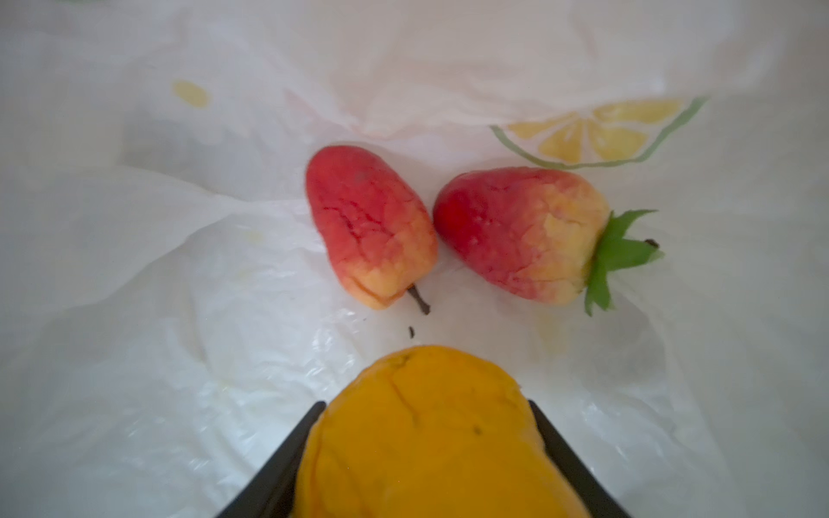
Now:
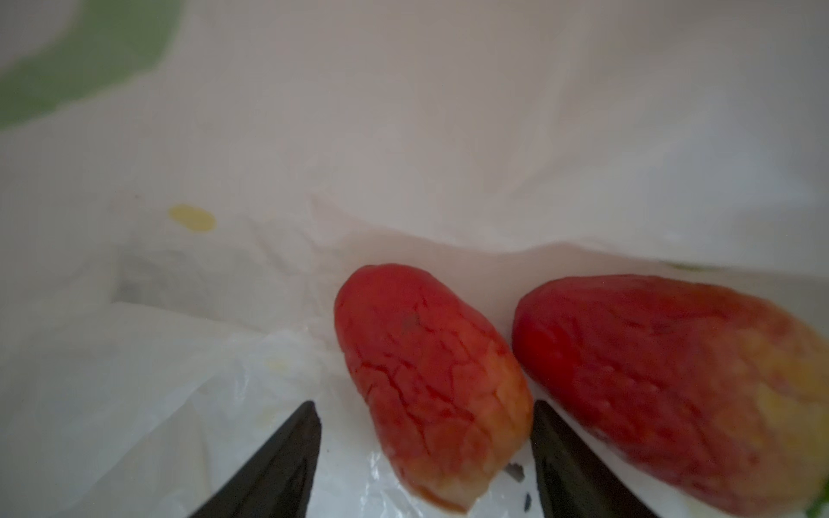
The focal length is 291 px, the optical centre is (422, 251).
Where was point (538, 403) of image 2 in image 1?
moved
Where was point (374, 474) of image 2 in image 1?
[326, 311]
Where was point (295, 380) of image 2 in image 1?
[269, 248]
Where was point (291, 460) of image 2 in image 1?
on the gripper
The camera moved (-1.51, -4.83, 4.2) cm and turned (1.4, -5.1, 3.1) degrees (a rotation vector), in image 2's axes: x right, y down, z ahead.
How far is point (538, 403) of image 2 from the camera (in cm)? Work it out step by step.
In image 1: it moved, so can't triangulate
Estimated depth ~ 8.9 cm
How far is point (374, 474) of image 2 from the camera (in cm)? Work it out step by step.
In image 1: (326, 311)
Lens distortion: small, but non-square pixels can throw off triangulation
Estimated depth ~ 11.9 cm
